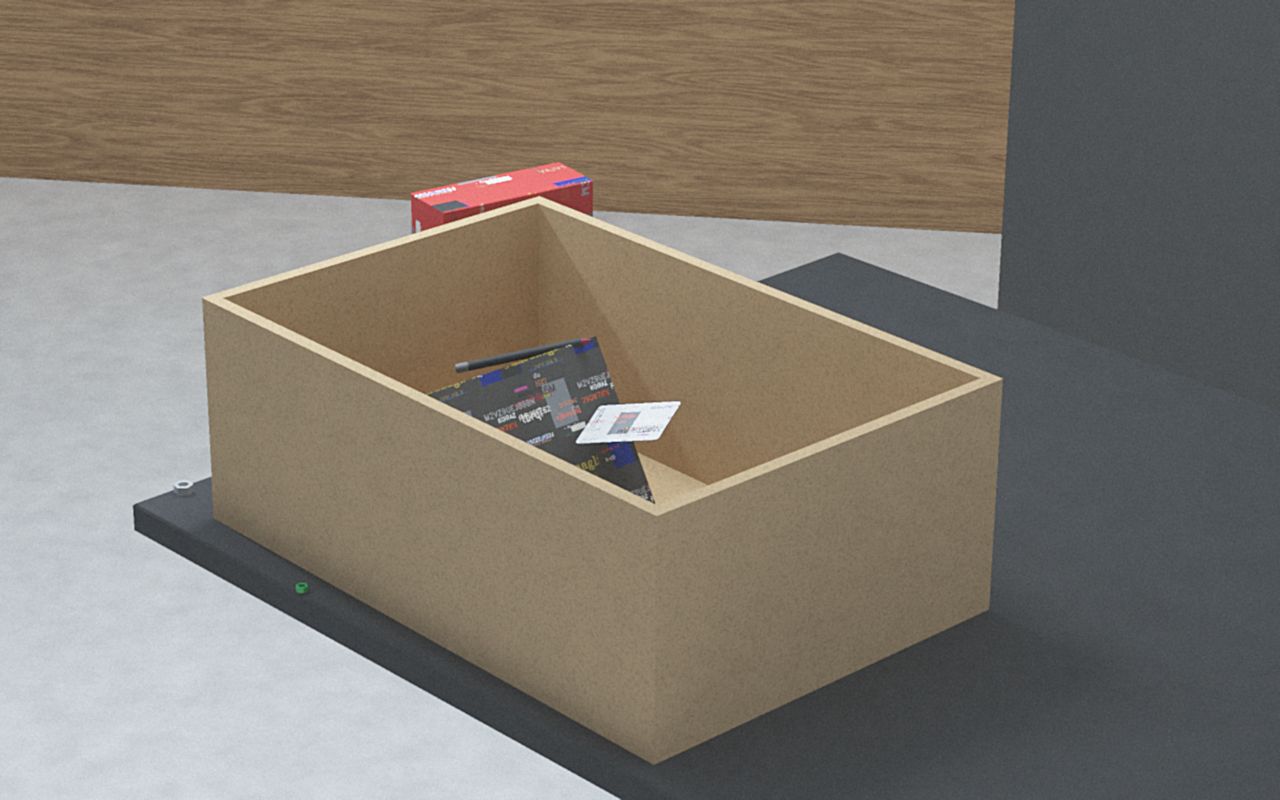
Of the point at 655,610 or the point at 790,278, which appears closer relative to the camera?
the point at 655,610

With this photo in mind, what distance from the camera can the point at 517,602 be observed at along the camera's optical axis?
2544mm

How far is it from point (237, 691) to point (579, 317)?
137.5cm

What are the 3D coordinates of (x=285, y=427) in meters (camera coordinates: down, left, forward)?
(0.024, 0.313, 2.735)

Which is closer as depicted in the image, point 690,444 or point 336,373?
point 336,373

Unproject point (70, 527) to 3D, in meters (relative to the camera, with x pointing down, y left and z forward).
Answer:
(0.192, 0.857, 4.663)

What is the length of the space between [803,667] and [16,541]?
2.318 metres

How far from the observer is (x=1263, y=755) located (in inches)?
97.87

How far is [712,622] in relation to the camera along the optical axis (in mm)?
2461

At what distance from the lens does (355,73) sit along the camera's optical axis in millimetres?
5893

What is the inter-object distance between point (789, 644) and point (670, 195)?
3.415 m

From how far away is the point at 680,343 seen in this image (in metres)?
2.909

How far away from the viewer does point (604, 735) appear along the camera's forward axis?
8.216 feet

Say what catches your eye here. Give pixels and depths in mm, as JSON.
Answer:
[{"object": "pen", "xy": [518, 355], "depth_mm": 2801}]

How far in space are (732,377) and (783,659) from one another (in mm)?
404

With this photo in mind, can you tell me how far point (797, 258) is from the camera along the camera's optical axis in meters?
5.713

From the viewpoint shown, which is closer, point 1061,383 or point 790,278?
point 1061,383

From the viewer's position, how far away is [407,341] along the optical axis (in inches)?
116.14
